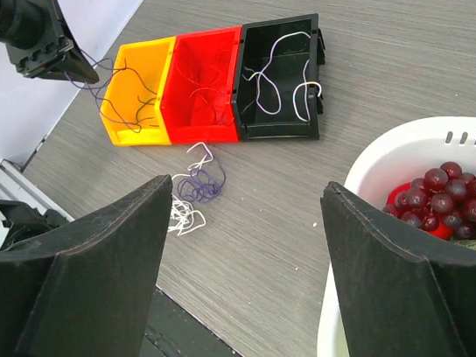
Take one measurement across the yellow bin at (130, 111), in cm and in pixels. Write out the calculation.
Actual size ≈ 18.2 cm
Opposite edges: (134, 144), (139, 43)
Size in the image = √((139 - 134)² + (144 - 43)²) = 101 px
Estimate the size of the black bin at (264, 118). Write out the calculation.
Actual size ≈ 18.0 cm
Opposite edges: (278, 19), (278, 136)
Size in the image = 136 - 19 = 117 px
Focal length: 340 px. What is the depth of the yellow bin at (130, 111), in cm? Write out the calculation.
Distance from the camera = focal length × actual size / size in the image = 340 × 18.2 / 101 = 61.3 cm
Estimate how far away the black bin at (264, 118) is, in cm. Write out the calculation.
Distance from the camera = focal length × actual size / size in the image = 340 × 18.0 / 117 = 52.3 cm
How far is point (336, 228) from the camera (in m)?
0.13
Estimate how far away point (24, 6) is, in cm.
37.5
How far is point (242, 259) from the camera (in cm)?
47.5
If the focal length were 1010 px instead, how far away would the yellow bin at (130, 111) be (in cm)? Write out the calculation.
Distance from the camera = focal length × actual size / size in the image = 1010 × 18.2 / 101 = 182.0 cm
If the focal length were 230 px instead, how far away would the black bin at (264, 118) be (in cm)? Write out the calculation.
Distance from the camera = focal length × actual size / size in the image = 230 × 18.0 / 117 = 35.4 cm
